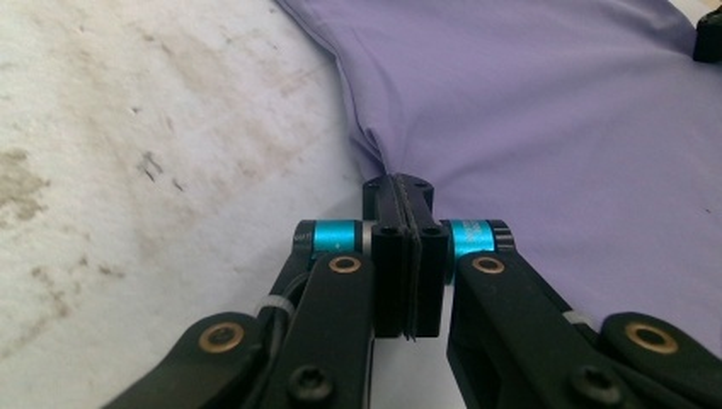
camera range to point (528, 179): 13.2 centimeters
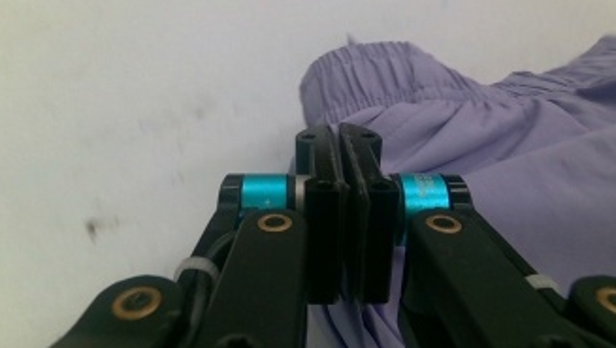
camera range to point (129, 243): 16.2 centimeters
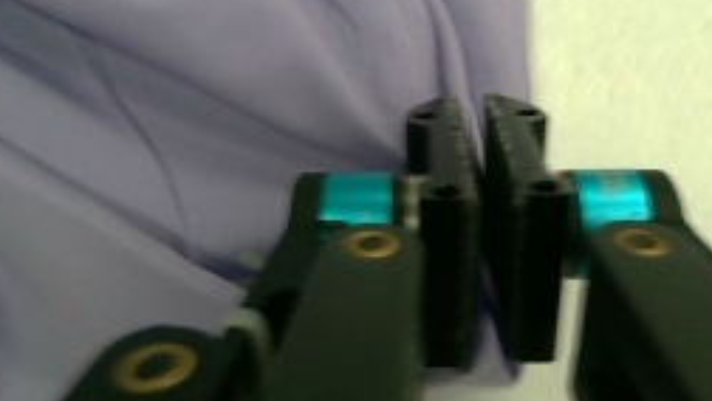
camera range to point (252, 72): 12.0 centimeters
